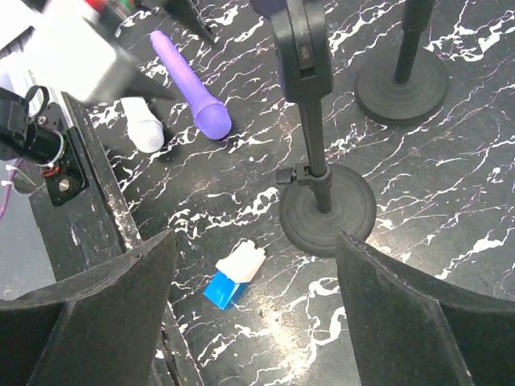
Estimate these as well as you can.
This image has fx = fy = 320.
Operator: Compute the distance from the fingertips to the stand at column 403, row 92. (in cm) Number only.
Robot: 32.5
